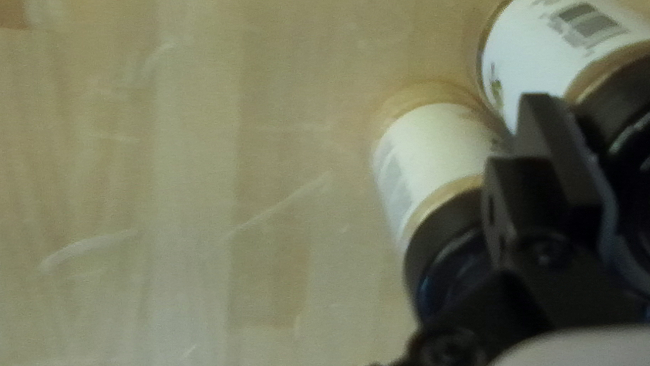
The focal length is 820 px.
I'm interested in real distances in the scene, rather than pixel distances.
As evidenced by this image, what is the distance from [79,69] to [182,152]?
4.4 cm

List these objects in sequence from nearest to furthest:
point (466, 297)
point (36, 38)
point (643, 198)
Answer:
point (466, 297) → point (643, 198) → point (36, 38)

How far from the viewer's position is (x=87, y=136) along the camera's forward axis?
0.915 feet

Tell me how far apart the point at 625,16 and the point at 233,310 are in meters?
0.186

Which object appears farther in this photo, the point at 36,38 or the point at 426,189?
the point at 36,38

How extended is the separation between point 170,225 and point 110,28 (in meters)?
0.073

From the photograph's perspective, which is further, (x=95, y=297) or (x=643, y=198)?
(x=95, y=297)

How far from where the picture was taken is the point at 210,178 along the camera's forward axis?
28.8 cm

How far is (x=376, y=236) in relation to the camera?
0.993 feet

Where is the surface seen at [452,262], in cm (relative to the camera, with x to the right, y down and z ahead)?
(3.0, 1.8, 19.1)

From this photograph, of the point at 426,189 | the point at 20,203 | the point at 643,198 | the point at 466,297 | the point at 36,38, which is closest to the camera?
the point at 466,297

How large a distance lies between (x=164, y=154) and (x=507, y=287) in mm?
191

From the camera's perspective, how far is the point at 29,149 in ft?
0.917

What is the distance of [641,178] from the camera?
0.139 m

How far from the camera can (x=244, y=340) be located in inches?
12.47

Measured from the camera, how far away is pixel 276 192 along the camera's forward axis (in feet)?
0.959

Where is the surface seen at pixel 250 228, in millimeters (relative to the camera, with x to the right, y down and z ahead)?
(-26, 16, 298)

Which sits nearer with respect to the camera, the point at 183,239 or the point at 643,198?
the point at 643,198

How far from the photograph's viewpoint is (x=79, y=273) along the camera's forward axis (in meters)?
0.300

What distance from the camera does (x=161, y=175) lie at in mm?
287

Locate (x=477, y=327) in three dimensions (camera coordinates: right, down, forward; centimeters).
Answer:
(2.0, 1.9, 10.8)

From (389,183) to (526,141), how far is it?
10.1 centimetres

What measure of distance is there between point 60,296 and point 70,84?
8.1 cm
